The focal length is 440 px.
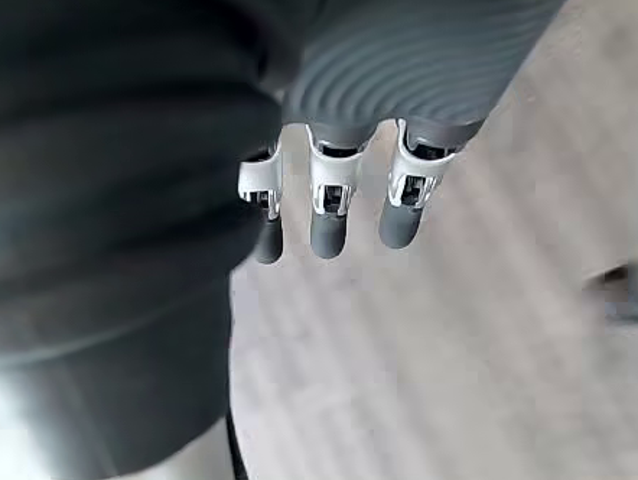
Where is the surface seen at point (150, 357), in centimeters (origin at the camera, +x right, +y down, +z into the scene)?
(-2.4, 1.7, 6.1)

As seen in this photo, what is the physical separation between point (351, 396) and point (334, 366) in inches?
2.13

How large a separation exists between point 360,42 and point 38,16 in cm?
4.5

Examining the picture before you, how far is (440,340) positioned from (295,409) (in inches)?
11.05

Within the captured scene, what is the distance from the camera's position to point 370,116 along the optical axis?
0.089 meters

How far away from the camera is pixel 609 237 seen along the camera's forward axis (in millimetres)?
526

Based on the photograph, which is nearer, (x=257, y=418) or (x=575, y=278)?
(x=575, y=278)

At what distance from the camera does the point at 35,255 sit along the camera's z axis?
49 mm

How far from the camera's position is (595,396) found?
51.5cm

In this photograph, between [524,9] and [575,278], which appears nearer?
[524,9]

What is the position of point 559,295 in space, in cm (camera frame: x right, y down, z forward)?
(29.1, 6.9, 54.4)

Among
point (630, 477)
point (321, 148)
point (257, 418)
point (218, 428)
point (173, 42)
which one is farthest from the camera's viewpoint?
point (257, 418)

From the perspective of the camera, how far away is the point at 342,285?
0.691 meters

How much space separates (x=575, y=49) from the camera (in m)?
0.562

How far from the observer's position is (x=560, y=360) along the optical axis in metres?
0.536

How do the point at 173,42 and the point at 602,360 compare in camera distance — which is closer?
the point at 173,42

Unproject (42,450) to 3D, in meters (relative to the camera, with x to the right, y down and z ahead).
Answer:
(-0.041, 0.031, 0.060)

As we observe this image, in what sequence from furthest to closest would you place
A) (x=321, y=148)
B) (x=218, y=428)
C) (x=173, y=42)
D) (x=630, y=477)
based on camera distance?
(x=630, y=477), (x=321, y=148), (x=218, y=428), (x=173, y=42)

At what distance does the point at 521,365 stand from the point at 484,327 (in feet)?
0.208

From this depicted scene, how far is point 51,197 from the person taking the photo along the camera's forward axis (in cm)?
4.6

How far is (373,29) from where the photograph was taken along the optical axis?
0.069 meters

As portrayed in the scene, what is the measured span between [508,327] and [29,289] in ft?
1.961

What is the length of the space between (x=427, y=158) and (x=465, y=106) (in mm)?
47
